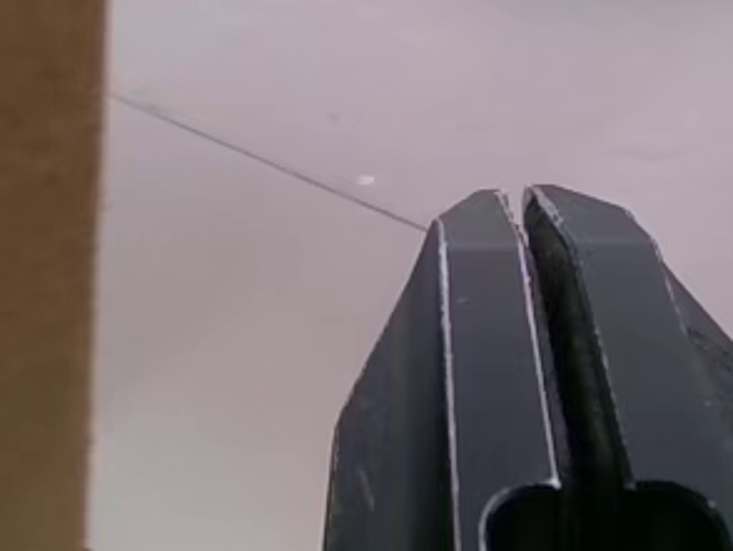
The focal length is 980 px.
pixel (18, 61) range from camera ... 3 in.
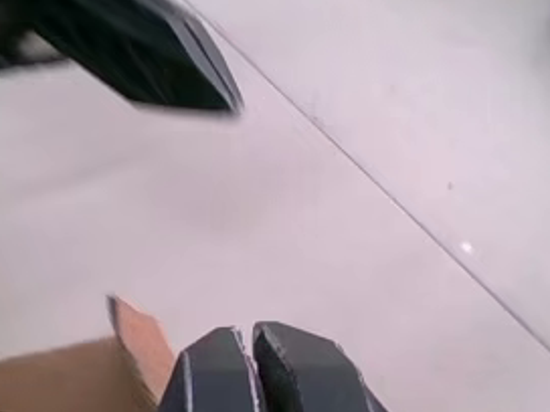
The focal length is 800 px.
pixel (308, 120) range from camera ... 16 in.
